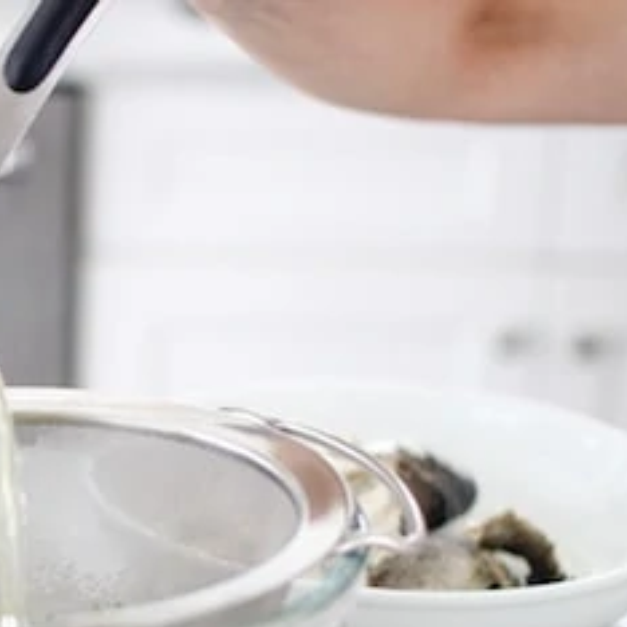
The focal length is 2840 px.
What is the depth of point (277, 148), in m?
2.57
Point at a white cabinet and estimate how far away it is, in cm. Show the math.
Position in the image: (304, 328)
Edges: (89, 328), (534, 328)
Size in the image = 534 - 89 = 445 px
True size: about 41.5 cm
Distance from the camera = focal length * true size / size in the image = 2840 * 41.5 / 445 = 264.9 cm
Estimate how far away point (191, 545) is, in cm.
122.1
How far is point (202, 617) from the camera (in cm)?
106.4
